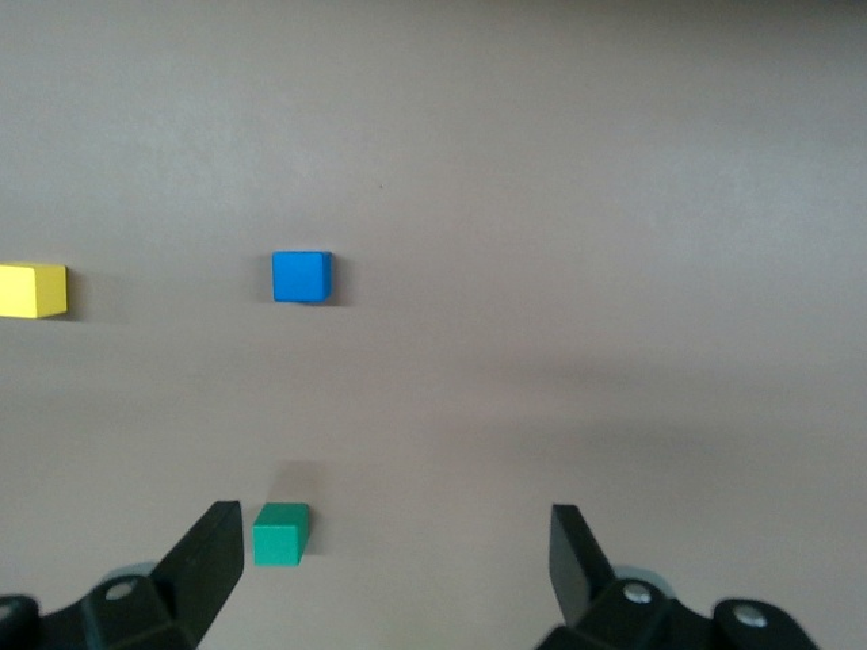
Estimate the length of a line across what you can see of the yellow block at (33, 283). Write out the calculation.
True span ~ 5.2 cm
Opposite edges: (33, 264), (33, 317)
Apparent span = 317 - 264 = 53 px
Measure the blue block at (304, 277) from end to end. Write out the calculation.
True span ~ 5.7 cm
Opposite edges: (272, 277), (331, 277)
Apparent span = 331 - 272 = 59 px
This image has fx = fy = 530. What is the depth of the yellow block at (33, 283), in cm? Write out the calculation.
Distance = focal length * true span / apparent span = 530 * 5.2 / 53 = 52.0 cm
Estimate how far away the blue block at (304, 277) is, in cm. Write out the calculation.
Distance = focal length * true span / apparent span = 530 * 5.7 / 59 = 51.2 cm
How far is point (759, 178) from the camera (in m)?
0.563
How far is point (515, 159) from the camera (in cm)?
55.2
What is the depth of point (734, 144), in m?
0.556
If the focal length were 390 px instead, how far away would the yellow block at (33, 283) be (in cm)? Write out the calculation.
Distance = focal length * true span / apparent span = 390 * 5.2 / 53 = 38.3 cm
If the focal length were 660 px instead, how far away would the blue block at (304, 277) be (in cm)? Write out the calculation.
Distance = focal length * true span / apparent span = 660 * 5.7 / 59 = 63.8 cm
